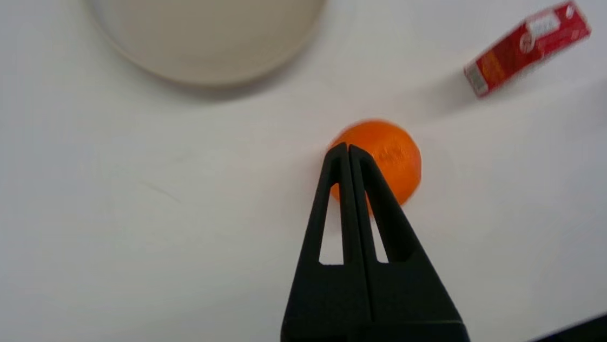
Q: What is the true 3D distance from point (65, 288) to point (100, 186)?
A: 8.2 centimetres
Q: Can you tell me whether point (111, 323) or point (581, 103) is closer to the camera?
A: Point (111, 323)
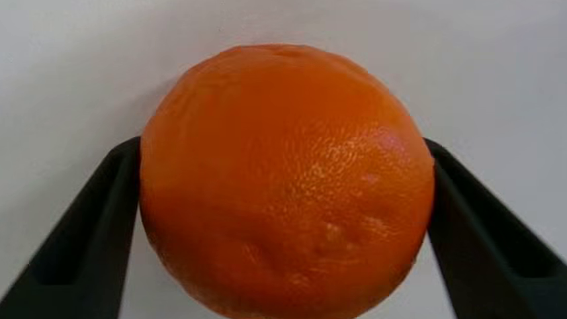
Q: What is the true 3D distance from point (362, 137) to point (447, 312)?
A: 15.6 centimetres
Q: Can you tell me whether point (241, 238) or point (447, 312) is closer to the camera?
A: Point (241, 238)
